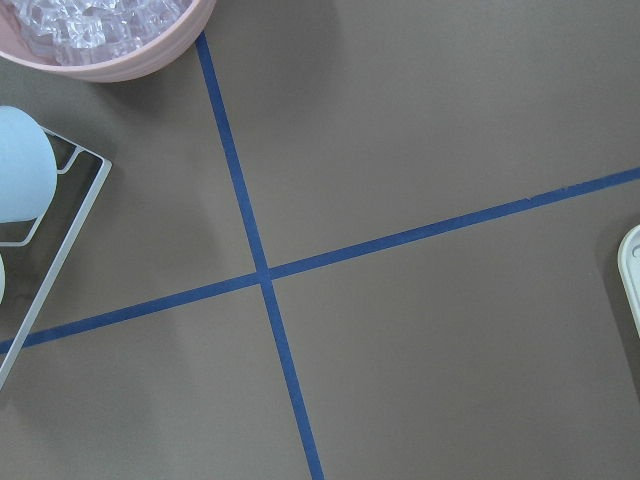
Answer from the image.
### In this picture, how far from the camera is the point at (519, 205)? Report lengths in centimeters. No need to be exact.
about 40 centimeters

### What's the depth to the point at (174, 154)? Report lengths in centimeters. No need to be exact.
about 40 centimeters

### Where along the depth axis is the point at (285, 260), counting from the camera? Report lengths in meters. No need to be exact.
about 0.40 meters

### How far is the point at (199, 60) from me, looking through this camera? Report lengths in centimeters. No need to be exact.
about 40 centimeters

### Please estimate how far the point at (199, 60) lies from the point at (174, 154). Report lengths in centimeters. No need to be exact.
about 8 centimeters

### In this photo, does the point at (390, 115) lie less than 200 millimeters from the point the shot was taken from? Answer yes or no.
no

